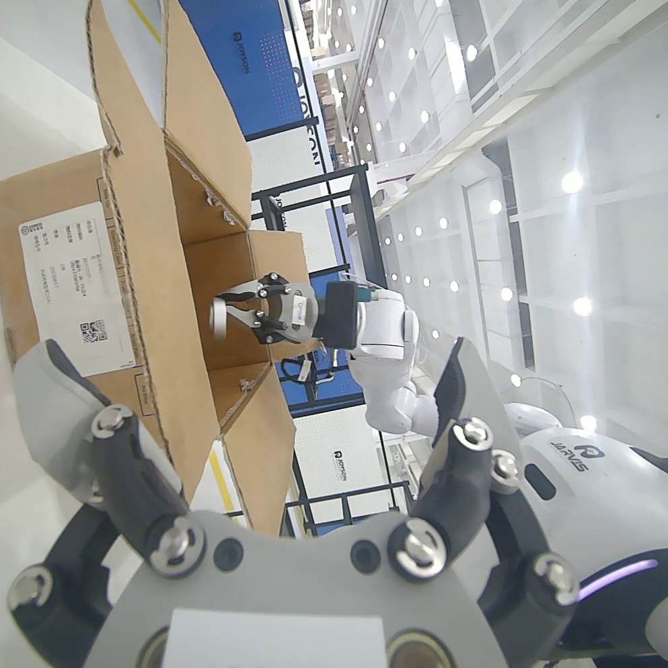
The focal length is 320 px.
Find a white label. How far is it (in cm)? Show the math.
Pixel: (71, 274)
Edges: (58, 212), (92, 374)
Span in the image = sqrt((92 - 58)^2 + (374 - 212)^2) = 166 px
Physical span ≈ 12.7 cm
Depth = focal length * physical span / span in the image = 320 * 12.7 / 166 = 24.5 cm
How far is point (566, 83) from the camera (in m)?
3.588
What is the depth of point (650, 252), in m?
3.279
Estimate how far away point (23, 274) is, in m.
0.247
